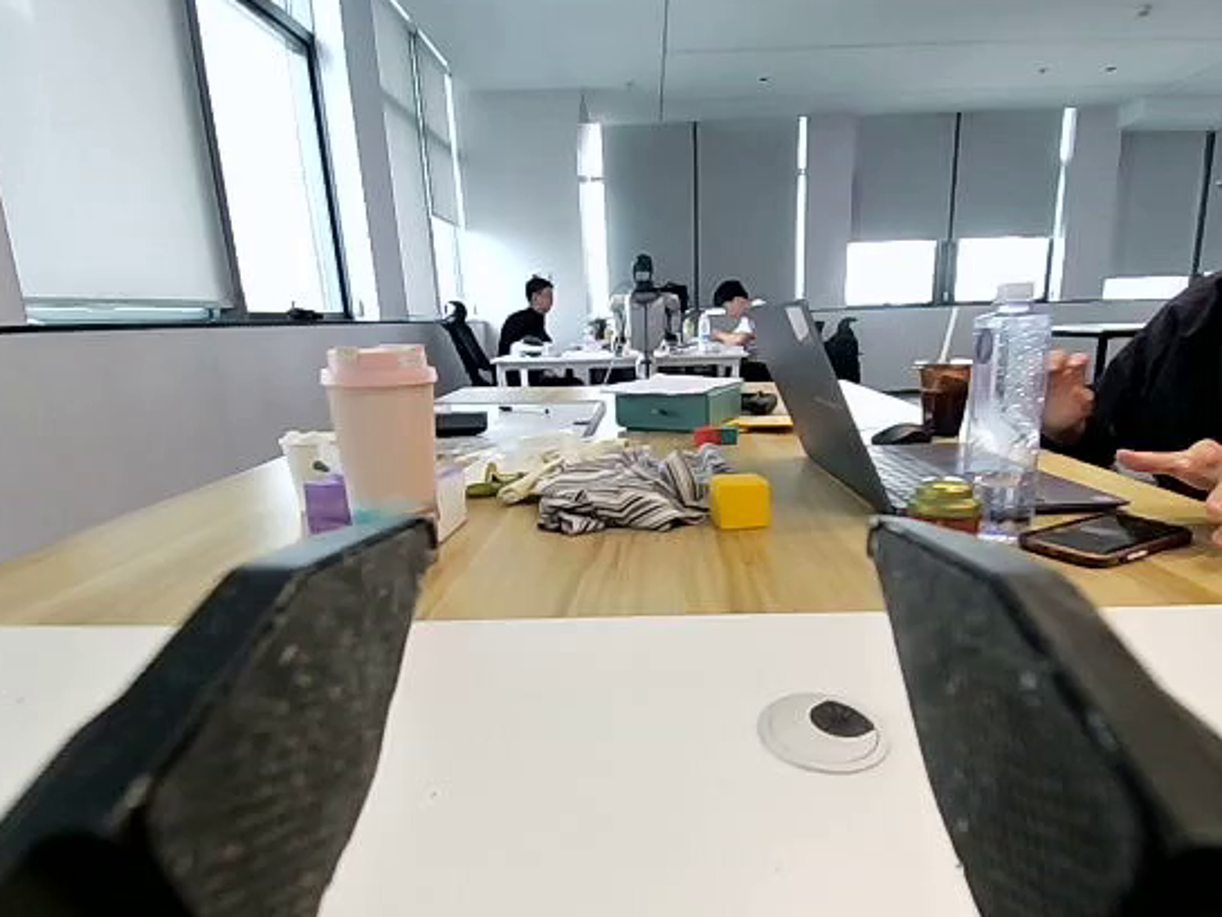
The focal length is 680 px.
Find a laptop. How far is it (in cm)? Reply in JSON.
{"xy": [870, 473], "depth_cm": 61.1}
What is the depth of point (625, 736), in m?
0.292
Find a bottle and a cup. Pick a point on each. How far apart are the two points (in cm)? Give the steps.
Bottle: at (1000, 428), depth ≈ 52.0 cm
Cup: at (380, 385), depth ≈ 50.1 cm
Gap across the image ≈ 46.8 cm
Depth gap = 52.0 − 50.1 = 1.9 cm
Total distance = √(gap across the image² + depth gap²) = √(46.8² + 1.9²) = 46.8 cm
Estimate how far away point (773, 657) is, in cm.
34.8
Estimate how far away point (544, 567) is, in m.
0.508
